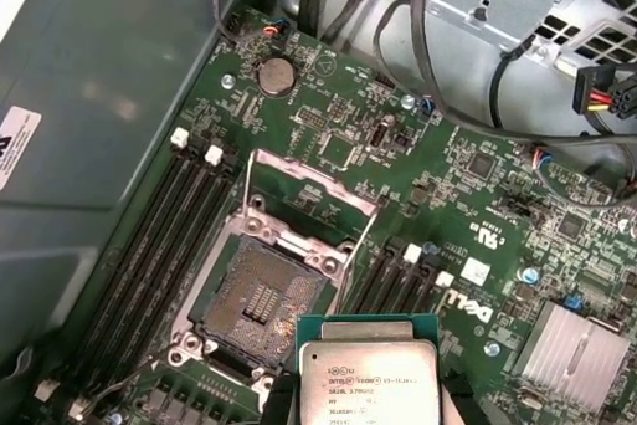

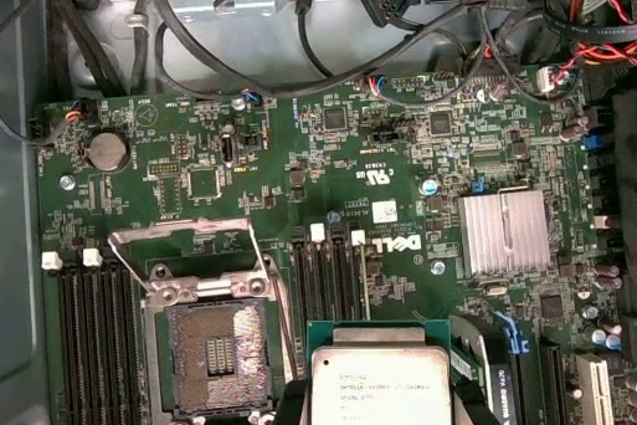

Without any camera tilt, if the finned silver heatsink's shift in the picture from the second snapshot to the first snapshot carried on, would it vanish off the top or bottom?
Bottom.

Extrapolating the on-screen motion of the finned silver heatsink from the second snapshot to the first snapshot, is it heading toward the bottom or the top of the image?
The bottom.

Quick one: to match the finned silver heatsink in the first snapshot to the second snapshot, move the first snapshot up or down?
Up.

